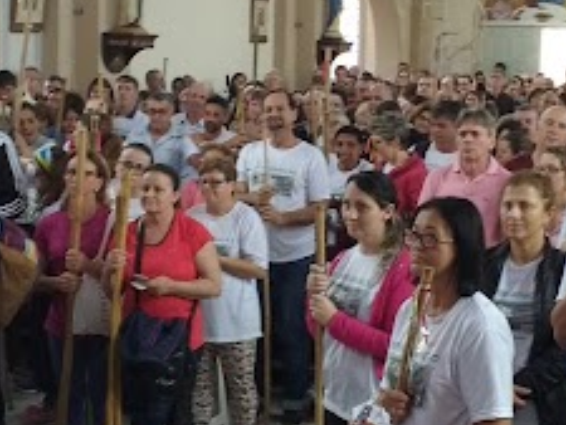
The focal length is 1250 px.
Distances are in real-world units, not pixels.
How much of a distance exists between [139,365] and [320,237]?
4.75 ft

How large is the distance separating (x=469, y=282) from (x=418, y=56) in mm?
19992

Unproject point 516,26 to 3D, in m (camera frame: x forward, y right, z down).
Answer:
(23.18, 4.42, -3.51)

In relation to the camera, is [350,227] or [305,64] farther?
[305,64]

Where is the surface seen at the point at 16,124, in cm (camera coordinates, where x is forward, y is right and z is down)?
(808, -170, -57)

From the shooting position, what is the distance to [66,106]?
882cm

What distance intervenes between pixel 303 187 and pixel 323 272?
10.4 ft

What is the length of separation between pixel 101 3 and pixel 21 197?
330 inches

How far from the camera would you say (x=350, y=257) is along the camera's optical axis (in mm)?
4638

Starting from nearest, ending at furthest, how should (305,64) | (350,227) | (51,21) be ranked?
(350,227) < (51,21) < (305,64)

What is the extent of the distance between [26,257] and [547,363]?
7.77ft

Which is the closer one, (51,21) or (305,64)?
(51,21)

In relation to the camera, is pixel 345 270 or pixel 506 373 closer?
pixel 506 373

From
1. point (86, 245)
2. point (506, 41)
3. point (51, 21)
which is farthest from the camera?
point (506, 41)

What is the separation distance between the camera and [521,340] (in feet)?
14.3

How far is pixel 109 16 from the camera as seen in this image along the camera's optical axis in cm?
1522

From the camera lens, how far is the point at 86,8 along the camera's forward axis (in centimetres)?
1503

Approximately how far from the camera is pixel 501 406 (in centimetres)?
340

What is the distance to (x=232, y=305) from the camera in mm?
5701

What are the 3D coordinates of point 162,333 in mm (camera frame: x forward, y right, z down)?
(5111, -482, 483)

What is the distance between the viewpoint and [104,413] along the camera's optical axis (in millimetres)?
5551

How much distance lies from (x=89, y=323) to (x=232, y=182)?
1.04 metres

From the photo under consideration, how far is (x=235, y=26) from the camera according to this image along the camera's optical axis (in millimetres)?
18019
